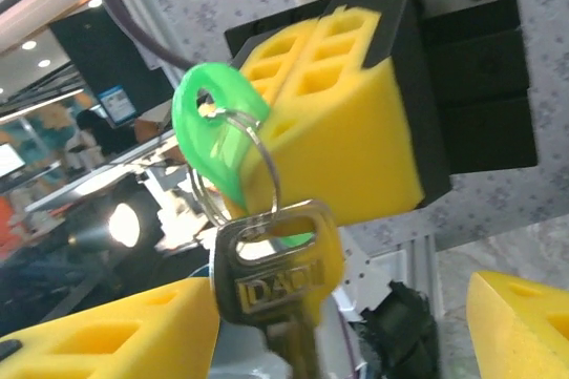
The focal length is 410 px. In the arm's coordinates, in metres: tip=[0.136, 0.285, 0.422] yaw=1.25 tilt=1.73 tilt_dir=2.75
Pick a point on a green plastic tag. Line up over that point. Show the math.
Green plastic tag: at (215, 122)
Going straight down, the gripper lands at: (341, 293)
Offset right in the picture ~ -0.003 m
Offset up in the picture ~ -0.010 m, ignoring height (the point only appears above the landing spot because of the viewpoint)
Picture right, in the arm's axes = (cos(yaw), sin(yaw)) = (cos(1.25), sin(1.25)) = (0.315, 0.949)
Picture up, in the arm's axes = (-sin(yaw), cos(yaw)) = (-0.949, 0.315)
Move = offset right * picture right + offset up * picture up = -0.003 * (0.315, 0.949) + (-0.010) * (-0.949, 0.315) = (0.009, -0.006) m
Target = tip + move = (0.136, 0.285) + (0.009, -0.006) = (0.145, 0.279) m
Length of the move = sqrt(0.009**2 + (-0.006)**2) = 0.011 m
Lined up before the move (within 0.02 m)? 0.011 < 0.02, so yes
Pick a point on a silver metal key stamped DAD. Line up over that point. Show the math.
Silver metal key stamped DAD: at (275, 279)
Going straight down, the gripper lands at: (341, 293)
Offset right in the picture ~ -0.005 m
Offset up in the picture ~ -0.017 m, ignoring height (the point only appears above the landing spot because of the viewpoint)
Picture right, in the arm's axes = (cos(yaw), sin(yaw)) = (cos(1.25), sin(1.25)) = (0.315, 0.949)
Picture up, in the arm's axes = (-sin(yaw), cos(yaw)) = (-0.949, 0.315)
Move = offset right * picture right + offset up * picture up = -0.005 * (0.315, 0.949) + (-0.017) * (-0.949, 0.315) = (0.015, -0.010) m
Target = tip + move = (0.136, 0.285) + (0.015, -0.010) = (0.151, 0.275) m
Length of the move = sqrt(0.015**2 + (-0.010)**2) = 0.018 m
Lined up before the move (within 0.02 m)? 0.018 < 0.02, so yes
